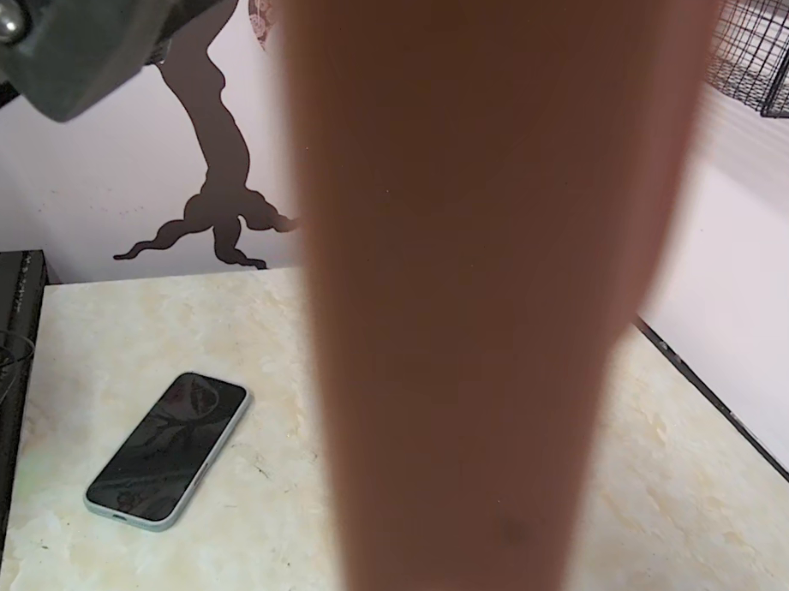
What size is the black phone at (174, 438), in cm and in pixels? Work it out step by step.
Actual size ≈ 14.3 cm
Opposite edges: (121, 520), (213, 378)
Apparent size = sqrt((213 - 121)^2 + (520 - 378)^2) = 169 px
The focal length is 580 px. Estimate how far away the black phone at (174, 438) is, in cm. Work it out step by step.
Distance = focal length * actual size / apparent size = 580 * 14.3 / 169 = 49.1 cm
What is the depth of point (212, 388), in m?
0.550
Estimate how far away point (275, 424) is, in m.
0.545
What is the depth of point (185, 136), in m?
0.681
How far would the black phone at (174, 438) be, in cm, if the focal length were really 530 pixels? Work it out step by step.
Distance = focal length * actual size / apparent size = 530 * 14.3 / 169 = 44.8 cm
